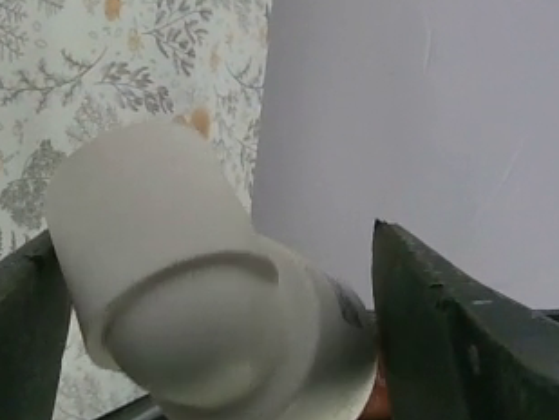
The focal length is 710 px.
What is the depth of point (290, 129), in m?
0.835
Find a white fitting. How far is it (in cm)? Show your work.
Pixel: (246, 343)
Endpoints: (125, 374), (265, 237)
Size in the image = √((265 - 125)² + (374 - 237)²) = 196 px
Real size ≈ 3.0 cm
Distance = focal length × real size / size in the image = 710 × 3.0 / 196 = 10.9 cm
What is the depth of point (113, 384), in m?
0.570
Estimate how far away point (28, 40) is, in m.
0.443
